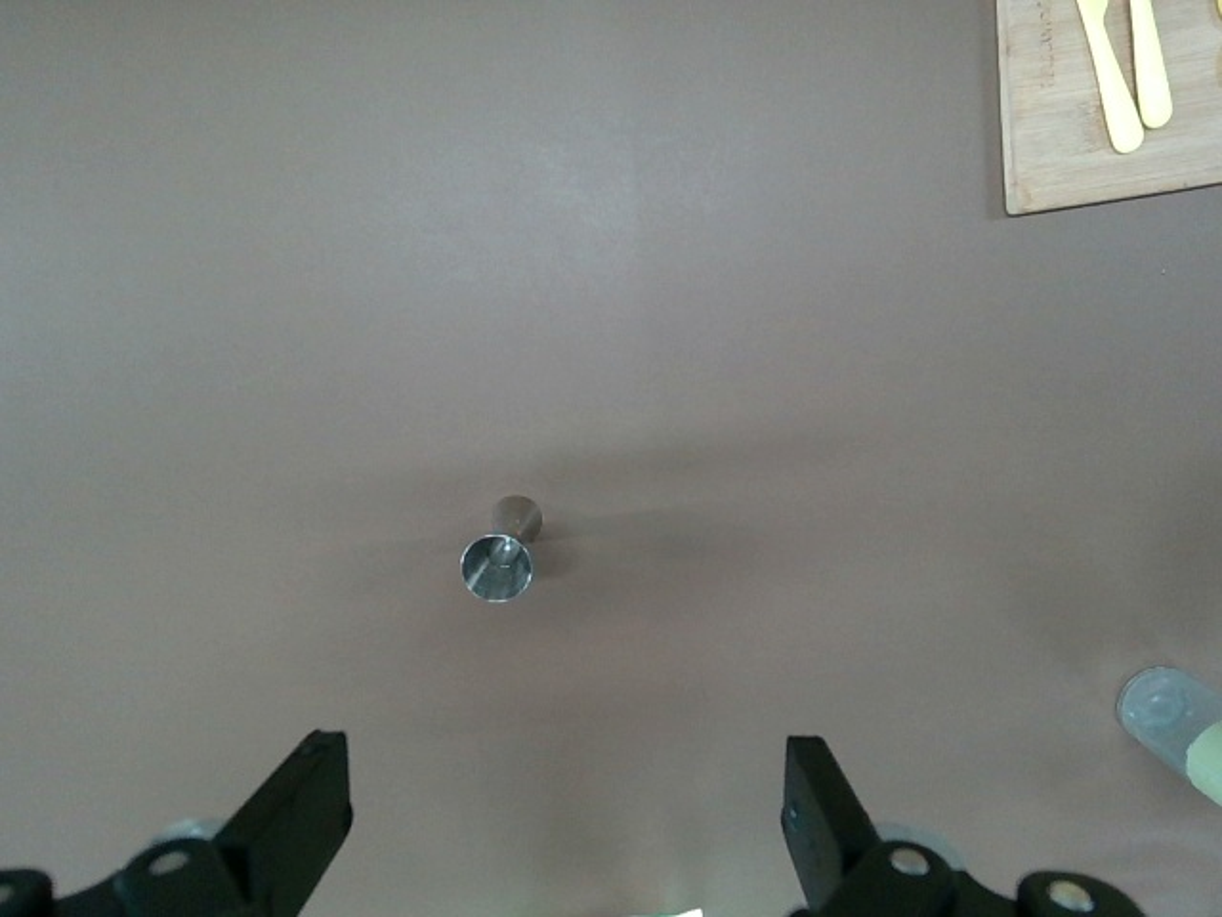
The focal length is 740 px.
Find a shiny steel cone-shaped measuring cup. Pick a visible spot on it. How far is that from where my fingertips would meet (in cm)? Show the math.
Where the fingertips would meet: pixel (571, 746), depth ≈ 16.4 cm
Shiny steel cone-shaped measuring cup: pixel (499, 564), depth ≈ 50.6 cm
Ahead = object depth − fingertip depth = 50.6 − 16.4 = 34.2 cm
Right of the fingertips ≈ -7.1 cm
Down from the fingertips ≈ 0.5 cm
Straight-line distance = √(ahead² + right² + down²) = √(34.2² + (-7.1)² + 0.5²) = 34.9 cm
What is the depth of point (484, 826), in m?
0.663
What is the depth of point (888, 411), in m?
0.595
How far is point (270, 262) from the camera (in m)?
0.552
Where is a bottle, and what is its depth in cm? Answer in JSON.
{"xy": [1169, 711], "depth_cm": 61.8}
